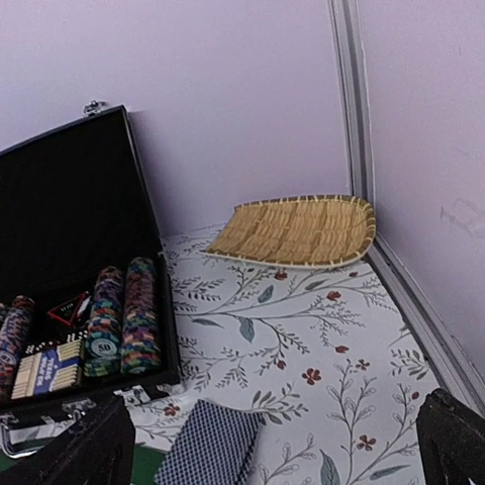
How far should the hand move laterally to line up with the floral cloth near 313,349 (centimetres)? Roughly is fine. Answer in JSON. Use signs: + is left.
Answer: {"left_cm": -4}
What is the depth gap between the gripper fingertips and the floral cloth near 313,349, along the approach direction only (centimetres)? Roughly is fine. Answer in JSON.
Answer: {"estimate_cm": 17}
